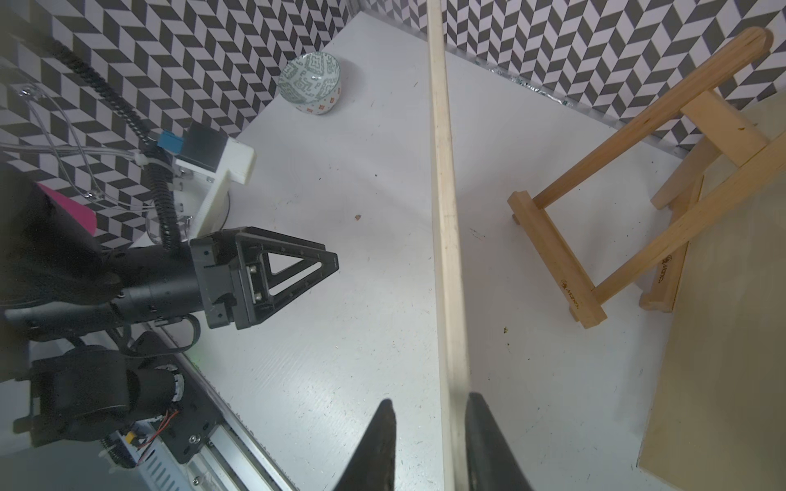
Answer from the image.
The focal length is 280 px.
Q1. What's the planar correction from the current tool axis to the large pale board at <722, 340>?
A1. 12.1 in right / 4.1 in down

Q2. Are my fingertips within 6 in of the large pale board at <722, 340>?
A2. no

